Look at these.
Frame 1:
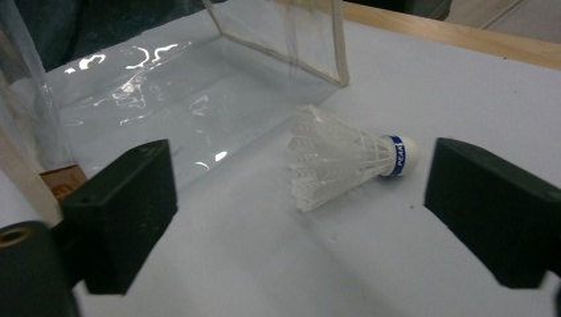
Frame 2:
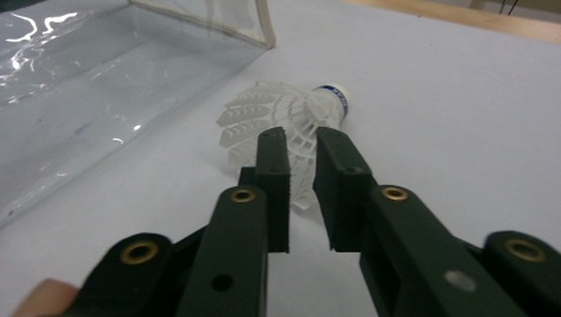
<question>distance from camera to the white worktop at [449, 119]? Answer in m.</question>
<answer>0.181m</answer>
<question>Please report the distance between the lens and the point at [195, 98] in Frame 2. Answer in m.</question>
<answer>0.206m</answer>
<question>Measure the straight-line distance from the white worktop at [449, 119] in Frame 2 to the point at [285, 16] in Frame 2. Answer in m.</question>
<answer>0.190m</answer>
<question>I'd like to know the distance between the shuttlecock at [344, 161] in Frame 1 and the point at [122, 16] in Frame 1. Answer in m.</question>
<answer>0.327m</answer>
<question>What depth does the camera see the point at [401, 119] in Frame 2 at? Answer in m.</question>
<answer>0.183m</answer>
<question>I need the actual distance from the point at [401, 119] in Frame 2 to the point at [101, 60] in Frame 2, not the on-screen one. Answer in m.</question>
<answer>0.248m</answer>
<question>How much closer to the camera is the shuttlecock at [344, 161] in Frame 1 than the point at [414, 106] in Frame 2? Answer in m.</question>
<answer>0.039m</answer>
